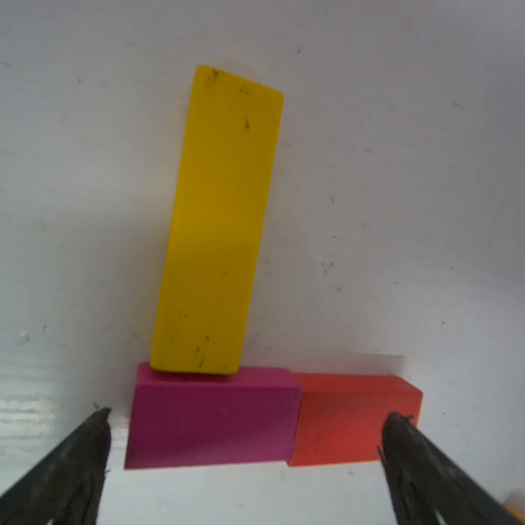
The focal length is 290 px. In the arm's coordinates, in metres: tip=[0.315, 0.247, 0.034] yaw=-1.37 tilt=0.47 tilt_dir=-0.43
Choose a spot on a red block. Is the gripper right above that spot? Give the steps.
Red block: at (340, 422)
Going straight down, the gripper lands at: (241, 407)
Error right in the image ≈ 0.042 m
Error up in the image ≈ -0.013 m
Image right, in the arm's axes = (cos(yaw), sin(yaw)) = (cos(-1.37), sin(-1.37)) = (0.199, -0.980)
Image up, in the arm's axes = (-sin(yaw), cos(yaw)) = (0.980, 0.199)
Move = error right · image right + error up · image up = 0.042 · (0.199, -0.980) + (-0.013) · (0.980, 0.199) = (-0.004, -0.044) m
New position = tip + move = (0.315, 0.247) + (-0.004, -0.044) = (0.311, 0.203) m
Length of the move = √((-0.004)² + (-0.044)²) = 0.044 m
Lined up (within 0.02 m)? 0.044 ≥ 0.02, so no
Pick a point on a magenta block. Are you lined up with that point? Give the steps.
Magenta block: at (211, 418)
Going straight down, the gripper lands at: (241, 407)
Error right in the image ≈ -0.012 m
Error up in the image ≈ -0.002 m
Image right, in the arm's axes = (cos(yaw), sin(yaw)) = (cos(-1.37), sin(-1.37)) = (0.199, -0.980)
Image up, in the arm's axes = (-sin(yaw), cos(yaw)) = (0.980, 0.199)
Move = error right · image right + error up · image up = -0.012 · (0.199, -0.980) + (-0.002) · (0.980, 0.199) = (-0.004, 0.011) m
New position = tip + move = (0.315, 0.247) + (-0.004, 0.011) = (0.311, 0.258) m
Length of the move = √((-0.004)² + 0.011²) = 0.012 m
Lined up (within 0.02 m)? 0.012 < 0.02, so yes
